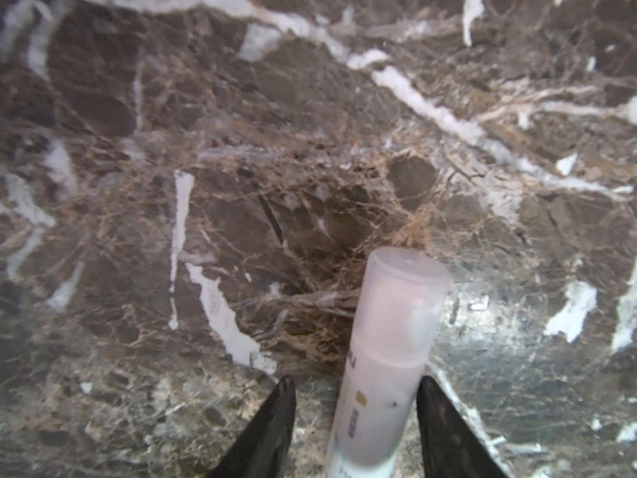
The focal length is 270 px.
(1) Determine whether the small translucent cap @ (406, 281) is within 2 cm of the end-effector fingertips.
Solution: No.
